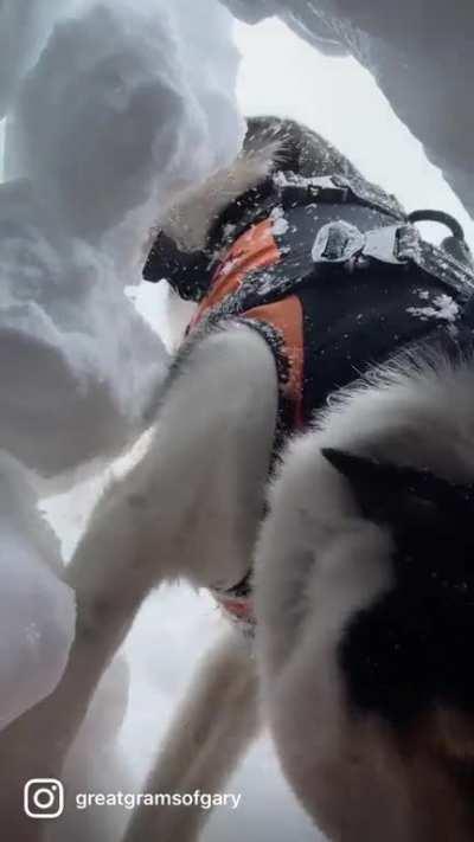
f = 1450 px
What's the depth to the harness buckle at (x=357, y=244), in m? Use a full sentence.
The depth of the harness buckle at (x=357, y=244) is 1.116 m.
